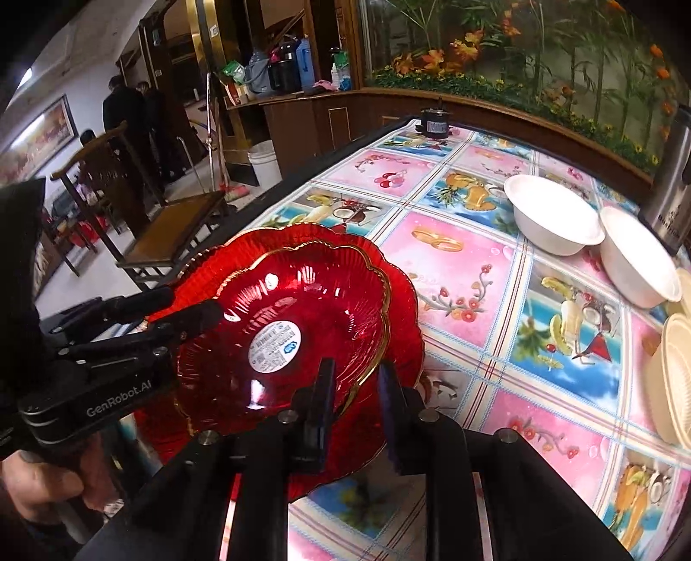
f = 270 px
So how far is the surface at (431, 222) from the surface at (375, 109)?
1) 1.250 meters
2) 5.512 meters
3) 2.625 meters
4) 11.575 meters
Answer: 1) 1.250 meters
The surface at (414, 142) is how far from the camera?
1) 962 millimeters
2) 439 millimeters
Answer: 2) 439 millimeters
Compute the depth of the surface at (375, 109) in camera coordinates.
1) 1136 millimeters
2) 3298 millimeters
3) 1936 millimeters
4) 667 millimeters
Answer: 1) 1136 millimeters
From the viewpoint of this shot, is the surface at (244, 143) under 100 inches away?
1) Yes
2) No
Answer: 1) Yes
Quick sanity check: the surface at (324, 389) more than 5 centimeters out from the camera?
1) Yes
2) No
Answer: 1) Yes
